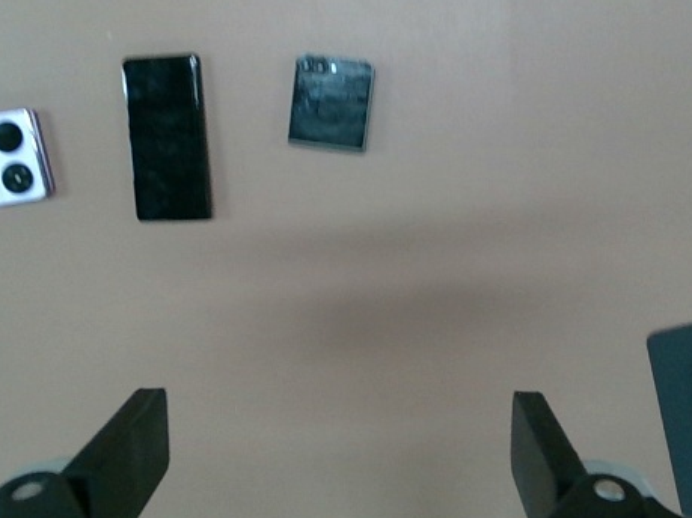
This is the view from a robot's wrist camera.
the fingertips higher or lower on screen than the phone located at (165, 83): Lower.
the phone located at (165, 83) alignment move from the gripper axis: Left: 0.188 m, up: 0.122 m.
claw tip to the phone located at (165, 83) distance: 0.448 m.
